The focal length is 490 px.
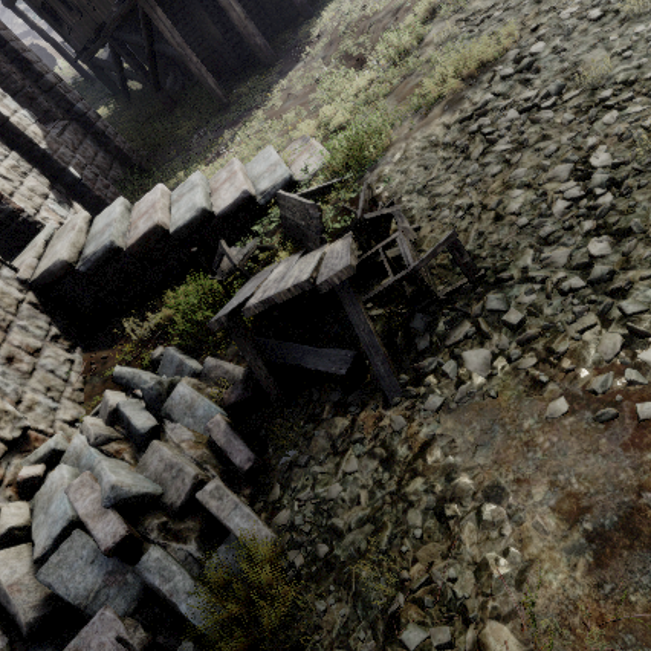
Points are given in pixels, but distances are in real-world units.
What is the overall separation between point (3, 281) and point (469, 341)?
737cm

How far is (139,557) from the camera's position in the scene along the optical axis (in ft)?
14.2

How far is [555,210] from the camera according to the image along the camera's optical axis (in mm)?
4259

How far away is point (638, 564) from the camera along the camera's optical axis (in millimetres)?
2334

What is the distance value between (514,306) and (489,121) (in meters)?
3.16

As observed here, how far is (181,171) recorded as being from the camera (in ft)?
46.6

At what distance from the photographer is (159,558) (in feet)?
13.2

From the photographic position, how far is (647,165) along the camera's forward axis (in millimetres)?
3927

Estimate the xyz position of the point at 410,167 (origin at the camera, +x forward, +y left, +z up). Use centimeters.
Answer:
(657, -117, 212)

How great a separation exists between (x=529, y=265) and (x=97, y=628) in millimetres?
4565

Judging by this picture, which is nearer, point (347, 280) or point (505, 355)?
point (505, 355)

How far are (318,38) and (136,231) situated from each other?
11.1m

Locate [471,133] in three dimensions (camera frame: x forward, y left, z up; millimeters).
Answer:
(6061, -1860, 2408)

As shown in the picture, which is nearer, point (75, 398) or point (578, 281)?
point (578, 281)

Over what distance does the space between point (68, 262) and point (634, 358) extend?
8.31 m

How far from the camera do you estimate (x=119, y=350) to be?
8.17 meters

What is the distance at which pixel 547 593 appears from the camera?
2526mm

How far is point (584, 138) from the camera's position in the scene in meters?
4.65

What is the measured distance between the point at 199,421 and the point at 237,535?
1638 mm

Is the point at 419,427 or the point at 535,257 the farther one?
the point at 535,257

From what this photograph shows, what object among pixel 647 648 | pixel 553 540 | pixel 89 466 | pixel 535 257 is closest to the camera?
pixel 647 648

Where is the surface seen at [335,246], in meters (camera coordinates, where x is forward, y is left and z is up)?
(5.61, -0.14, 0.89)

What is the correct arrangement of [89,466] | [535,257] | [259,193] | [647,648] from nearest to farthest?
[647,648] < [535,257] < [89,466] < [259,193]
